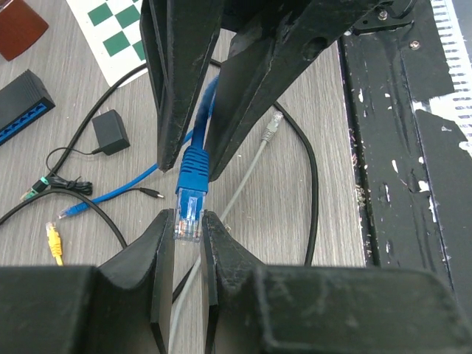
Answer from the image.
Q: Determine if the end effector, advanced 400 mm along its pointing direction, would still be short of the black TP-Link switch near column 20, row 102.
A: No
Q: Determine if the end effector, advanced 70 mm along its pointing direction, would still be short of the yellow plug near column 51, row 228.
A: Yes
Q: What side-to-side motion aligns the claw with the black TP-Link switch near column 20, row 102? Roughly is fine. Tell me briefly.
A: 247 mm left, roughly.
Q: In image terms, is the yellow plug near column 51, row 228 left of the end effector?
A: Yes
